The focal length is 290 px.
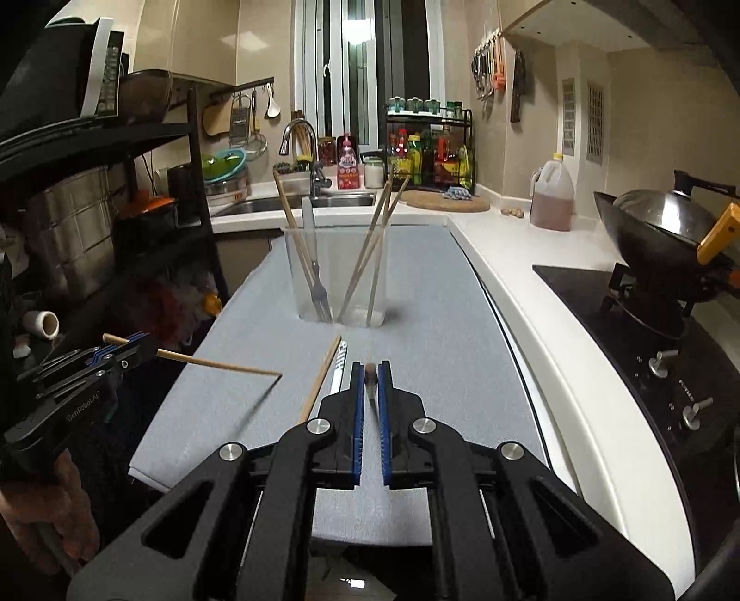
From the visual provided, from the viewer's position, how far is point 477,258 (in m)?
0.550

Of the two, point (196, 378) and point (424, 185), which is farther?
point (424, 185)

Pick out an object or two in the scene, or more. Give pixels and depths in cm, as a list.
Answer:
- holder (340, 277): 40.9 cm

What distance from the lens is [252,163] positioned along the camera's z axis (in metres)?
1.280

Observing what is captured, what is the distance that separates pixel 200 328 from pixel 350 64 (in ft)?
4.800

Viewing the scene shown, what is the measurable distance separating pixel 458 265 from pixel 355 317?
0.299m

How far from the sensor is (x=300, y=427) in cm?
7.8

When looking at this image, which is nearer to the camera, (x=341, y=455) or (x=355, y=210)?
(x=341, y=455)

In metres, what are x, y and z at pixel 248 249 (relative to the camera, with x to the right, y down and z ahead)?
(-0.429, -0.189, 0.930)

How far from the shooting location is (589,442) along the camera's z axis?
0.177 m

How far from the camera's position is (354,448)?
74 mm

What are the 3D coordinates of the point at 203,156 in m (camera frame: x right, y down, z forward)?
(-0.830, -0.733, 1.106)

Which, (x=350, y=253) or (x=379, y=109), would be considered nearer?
(x=350, y=253)

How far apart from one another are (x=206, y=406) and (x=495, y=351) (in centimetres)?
39.3

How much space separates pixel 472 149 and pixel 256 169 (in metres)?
1.084

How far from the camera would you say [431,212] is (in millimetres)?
855

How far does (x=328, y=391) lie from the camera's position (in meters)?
0.325

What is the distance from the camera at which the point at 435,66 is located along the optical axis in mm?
1046
